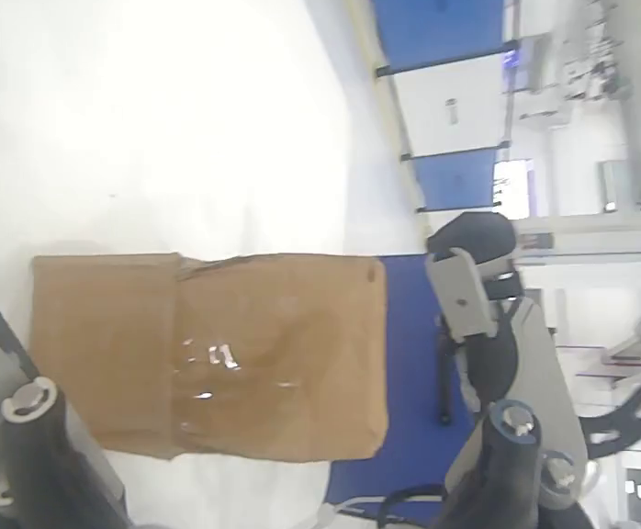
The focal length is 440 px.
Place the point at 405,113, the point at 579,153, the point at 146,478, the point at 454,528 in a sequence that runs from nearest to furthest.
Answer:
1. the point at 454,528
2. the point at 146,478
3. the point at 405,113
4. the point at 579,153

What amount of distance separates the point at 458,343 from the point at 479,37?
4.02 m

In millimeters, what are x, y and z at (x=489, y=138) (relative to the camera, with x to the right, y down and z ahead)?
(1770, -1321, 4795)

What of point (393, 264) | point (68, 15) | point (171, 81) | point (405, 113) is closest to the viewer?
point (68, 15)

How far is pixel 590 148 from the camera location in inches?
247.77

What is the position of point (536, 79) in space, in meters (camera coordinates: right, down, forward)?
(2.969, -2.542, 6.303)

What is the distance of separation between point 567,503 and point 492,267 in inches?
9.61

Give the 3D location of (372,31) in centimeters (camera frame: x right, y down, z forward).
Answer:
(42.4, -191.4, 370.2)

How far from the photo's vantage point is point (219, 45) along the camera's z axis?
0.35 meters

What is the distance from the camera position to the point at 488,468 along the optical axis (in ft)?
0.26

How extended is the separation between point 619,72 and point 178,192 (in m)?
7.11

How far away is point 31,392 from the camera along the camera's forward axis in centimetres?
7.8

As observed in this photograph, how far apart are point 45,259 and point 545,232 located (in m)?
6.79

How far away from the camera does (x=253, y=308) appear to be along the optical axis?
6.85 inches

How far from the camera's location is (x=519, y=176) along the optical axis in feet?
21.50

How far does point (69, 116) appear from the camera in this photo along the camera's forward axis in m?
0.21

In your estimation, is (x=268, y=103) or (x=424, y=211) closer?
(x=268, y=103)

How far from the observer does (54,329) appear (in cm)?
16.8

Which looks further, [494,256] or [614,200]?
[614,200]

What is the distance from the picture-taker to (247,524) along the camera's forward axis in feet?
1.18

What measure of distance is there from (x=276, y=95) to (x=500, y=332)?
13.11 inches

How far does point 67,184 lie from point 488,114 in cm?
482.3
